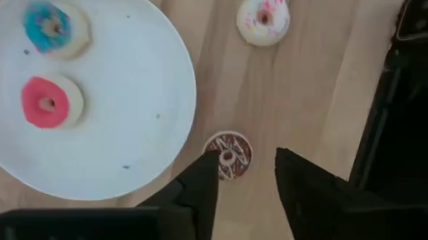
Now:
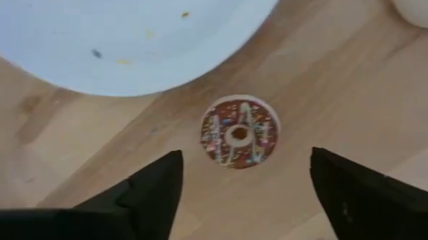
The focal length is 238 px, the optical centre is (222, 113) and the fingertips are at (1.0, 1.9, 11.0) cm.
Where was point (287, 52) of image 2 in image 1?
[222, 97]
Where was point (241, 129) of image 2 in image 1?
[227, 153]
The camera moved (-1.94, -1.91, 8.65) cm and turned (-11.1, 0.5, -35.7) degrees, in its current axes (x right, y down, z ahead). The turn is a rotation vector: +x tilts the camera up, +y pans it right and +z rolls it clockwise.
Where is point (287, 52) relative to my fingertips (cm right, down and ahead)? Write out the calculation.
Same point in image 1: (222, 97)
Lens distortion: small
Corrected for the turn = (222, 97) rotated by (11.1, -0.5, 35.7) degrees = (244, 55)
Shift in x = 244 − 287 = -43 px
Pixels from centre = 244 − 222 = 22 px
Depth = (focal length × move right − pixels from centre × move ahead) ÷ shift = (238 × (-1.94) − 22 × 8.65) ÷ (-43) = (-461.72 − 190.3) ÷ (-43) = -652.02 ÷ (-43) = 15.2 cm
Right of the camera = (x − centre x) × depth ÷ focal length = (287 − 222) × 15.2 ÷ 238 = 4.2 cm
Down from the camera = (y − centre y) × depth ÷ focal length = (52 − 113) × 15.2 ÷ 238 = -3.9 cm
Offset = (right, down, depth) − fingertips = (4.2, -3.9, 15.2) − (1.0, 1.9, 11.0) = (3.2, -5.8, 4.2) cm
Between the fingers? no
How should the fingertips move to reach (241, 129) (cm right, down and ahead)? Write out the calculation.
Same point in image 1: (227, 153)
Lens distortion: small
Corrected for the turn = (227, 153) rotated by (11.1, -0.5, 35.7) degrees = (215, 104)
Shift in x = 215 − 241 = -26 px
Pixels from centre = 215 − 222 = -7 px
Depth = (focal length × move right − pixels from centre × move ahead) ÷ shift = (238 × (-1.94) − (-7) × 8.65) ÷ (-26) = (-461.72 − (-60.55)) ÷ (-26) = -401.17 ÷ (-26) = 15.4 cm
Right of the camera = (x − centre x) × depth ÷ focal length = (241 − 222) × 15.4 ÷ 238 = 1.2 cm
Down from the camera = (y − centre y) × depth ÷ focal length = (129 − 113) × 15.4 ÷ 238 = 1.0 cm
Offset = (right, down, depth) − fingertips = (1.2, 1.0, 15.4) − (1.0, 1.9, 11.0) = (0.2, -0.9, 4.4) cm
Between the fingers? no
